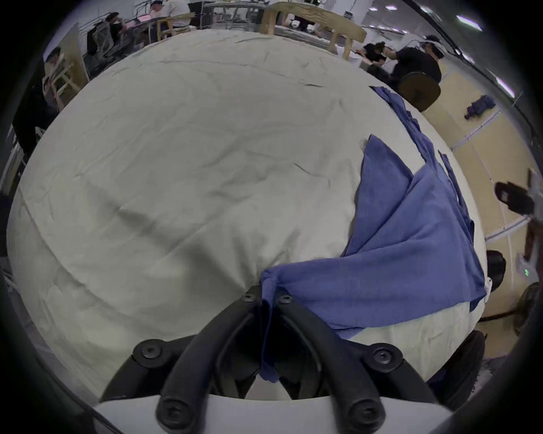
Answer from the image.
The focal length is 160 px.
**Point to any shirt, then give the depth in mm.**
<411, 249>, 108mm

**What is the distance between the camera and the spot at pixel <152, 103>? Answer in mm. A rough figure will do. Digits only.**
111

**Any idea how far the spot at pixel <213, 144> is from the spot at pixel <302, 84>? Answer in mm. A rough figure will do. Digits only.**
179

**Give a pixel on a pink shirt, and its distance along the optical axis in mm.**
no pink shirt in view

